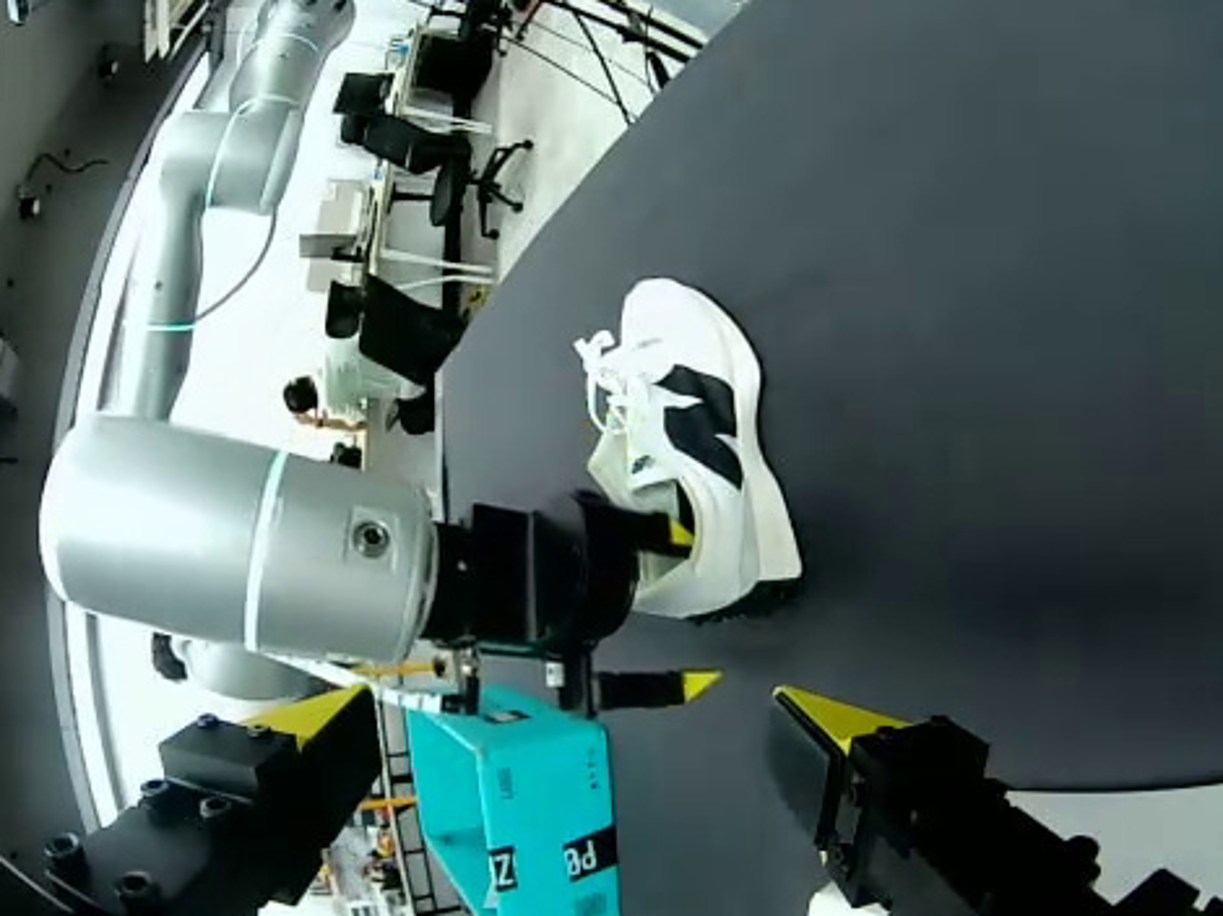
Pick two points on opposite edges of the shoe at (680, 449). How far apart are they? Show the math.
Real size ≈ 13.3 cm
Endpoints: (589, 469), (759, 432)
Size in the image = √((759 − 589)² + (469 − 432)²) = 174 px
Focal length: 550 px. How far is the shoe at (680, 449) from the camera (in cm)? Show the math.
Depth = focal length × real size ÷ size in the image = 550 × 13.3 ÷ 174 = 42.0 cm
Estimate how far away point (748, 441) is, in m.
0.392
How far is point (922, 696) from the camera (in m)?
0.272
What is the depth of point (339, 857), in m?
2.663
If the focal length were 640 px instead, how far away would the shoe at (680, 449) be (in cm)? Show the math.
Depth = focal length × real size ÷ size in the image = 640 × 13.3 ÷ 174 = 48.9 cm
